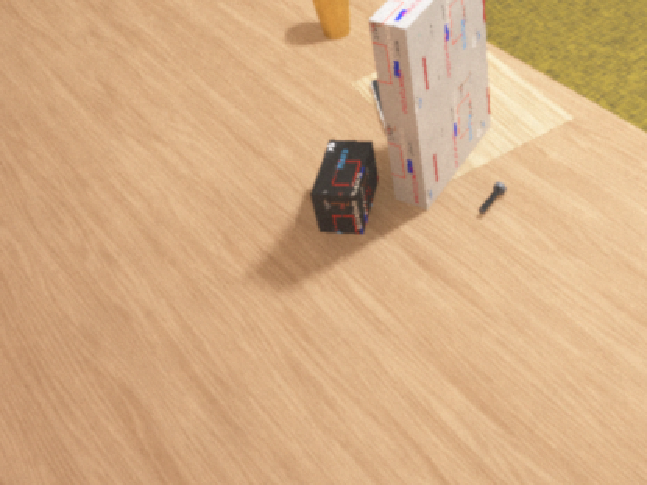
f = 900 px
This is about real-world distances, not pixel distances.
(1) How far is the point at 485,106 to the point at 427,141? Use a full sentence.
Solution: Measured in 3D, the distance from the point at 485,106 to the point at 427,141 is 18 centimetres.
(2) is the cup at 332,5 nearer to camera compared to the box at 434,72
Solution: nope
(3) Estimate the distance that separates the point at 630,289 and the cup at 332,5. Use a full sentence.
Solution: The distance of the point at 630,289 from the cup at 332,5 is about 74 centimetres.
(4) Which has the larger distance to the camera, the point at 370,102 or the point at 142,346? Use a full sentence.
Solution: Of the point at 370,102 and the point at 142,346, the one farther from the camera is the point at 370,102.
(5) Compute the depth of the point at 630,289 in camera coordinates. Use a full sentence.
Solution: In this image, the depth of the point at 630,289 is roughly 112 centimetres.
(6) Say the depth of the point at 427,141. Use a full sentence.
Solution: In this image, the depth of the point at 427,141 is roughly 121 centimetres.
